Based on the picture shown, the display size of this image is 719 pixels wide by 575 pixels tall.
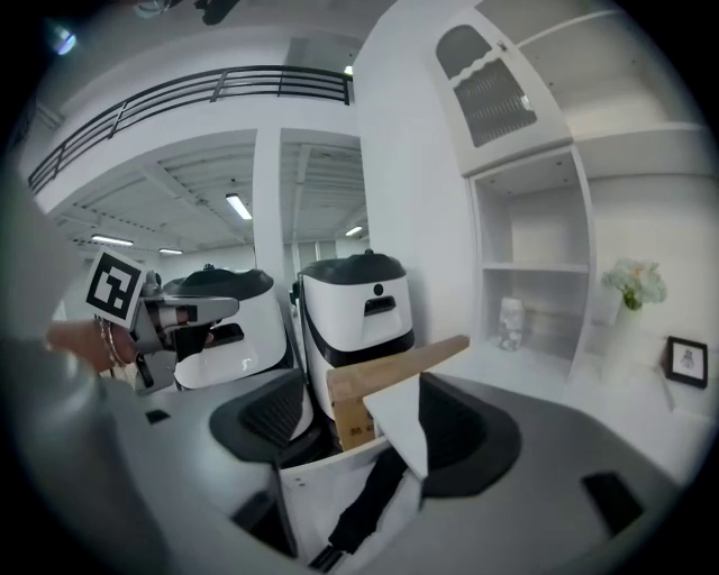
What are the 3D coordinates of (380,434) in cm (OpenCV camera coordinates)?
(4.3, 34.4, 32.8)

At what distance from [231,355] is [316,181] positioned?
293.2 centimetres

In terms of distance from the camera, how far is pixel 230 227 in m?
3.586

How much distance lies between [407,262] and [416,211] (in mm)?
316

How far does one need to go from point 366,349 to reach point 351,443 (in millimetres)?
373

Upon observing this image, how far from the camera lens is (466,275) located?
26.39 inches

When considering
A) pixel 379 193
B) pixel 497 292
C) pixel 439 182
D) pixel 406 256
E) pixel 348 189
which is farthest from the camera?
pixel 348 189

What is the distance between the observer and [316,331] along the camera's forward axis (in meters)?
0.749

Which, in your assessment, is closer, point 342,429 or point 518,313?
point 518,313

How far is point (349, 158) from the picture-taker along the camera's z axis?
208.1 centimetres

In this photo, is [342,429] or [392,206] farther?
[392,206]

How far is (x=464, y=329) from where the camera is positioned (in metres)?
0.708

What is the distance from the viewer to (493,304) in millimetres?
432

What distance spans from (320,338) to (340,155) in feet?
7.938

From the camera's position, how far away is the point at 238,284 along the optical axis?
54.2 centimetres

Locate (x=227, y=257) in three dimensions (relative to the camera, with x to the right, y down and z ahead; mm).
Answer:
(-4779, -1110, 5040)

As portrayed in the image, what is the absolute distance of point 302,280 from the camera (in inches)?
33.14
